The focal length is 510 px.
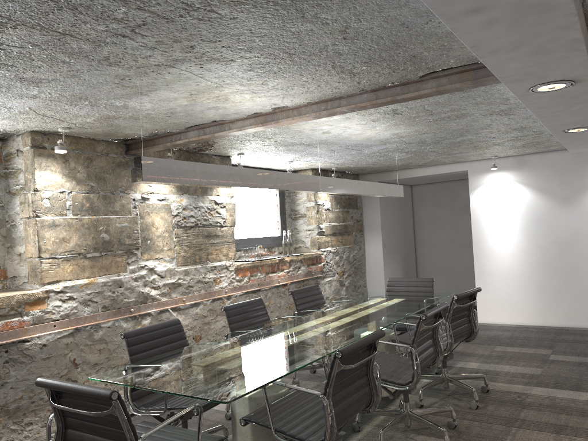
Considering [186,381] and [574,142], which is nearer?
[186,381]

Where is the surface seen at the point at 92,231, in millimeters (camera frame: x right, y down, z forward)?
(-1487, 83, 3763)

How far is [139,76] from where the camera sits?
8.02 ft

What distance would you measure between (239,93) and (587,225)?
16.4ft

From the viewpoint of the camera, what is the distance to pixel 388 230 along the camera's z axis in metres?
7.70

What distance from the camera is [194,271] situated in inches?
182

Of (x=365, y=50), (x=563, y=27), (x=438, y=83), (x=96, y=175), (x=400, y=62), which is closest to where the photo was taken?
(x=563, y=27)

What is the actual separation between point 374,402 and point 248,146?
2.65m

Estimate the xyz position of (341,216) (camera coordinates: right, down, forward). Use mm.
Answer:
(657, -52, 7059)

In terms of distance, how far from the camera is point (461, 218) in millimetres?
8186

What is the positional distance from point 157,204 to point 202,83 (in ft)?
6.26

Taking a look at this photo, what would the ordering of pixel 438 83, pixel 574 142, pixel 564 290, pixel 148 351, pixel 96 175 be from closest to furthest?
pixel 438 83
pixel 148 351
pixel 96 175
pixel 574 142
pixel 564 290

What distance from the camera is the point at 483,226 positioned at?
6690 mm

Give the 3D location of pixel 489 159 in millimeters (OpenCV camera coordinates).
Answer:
(2546, -796, 6631)

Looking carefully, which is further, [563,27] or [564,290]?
[564,290]

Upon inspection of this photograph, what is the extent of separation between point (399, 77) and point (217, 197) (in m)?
2.65

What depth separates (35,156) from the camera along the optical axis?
3.44 meters

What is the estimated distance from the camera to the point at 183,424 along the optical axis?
3.04 m

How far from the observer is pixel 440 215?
330 inches

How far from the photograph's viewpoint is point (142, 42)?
2020 millimetres

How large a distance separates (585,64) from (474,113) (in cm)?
154

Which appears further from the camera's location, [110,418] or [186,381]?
[186,381]

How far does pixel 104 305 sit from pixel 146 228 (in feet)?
2.35
